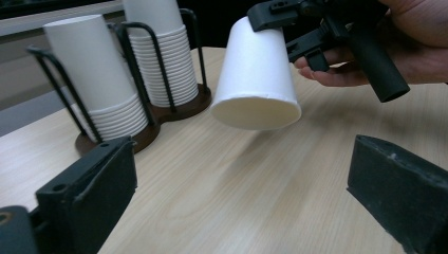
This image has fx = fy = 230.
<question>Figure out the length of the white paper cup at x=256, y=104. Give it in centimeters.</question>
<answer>Approximately 9.2 centimeters.</answer>
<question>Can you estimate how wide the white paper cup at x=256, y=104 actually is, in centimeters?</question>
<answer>Around 6.1 centimeters, I'd say.</answer>
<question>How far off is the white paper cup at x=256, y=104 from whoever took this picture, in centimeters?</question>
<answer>Around 17.8 centimeters.</answer>
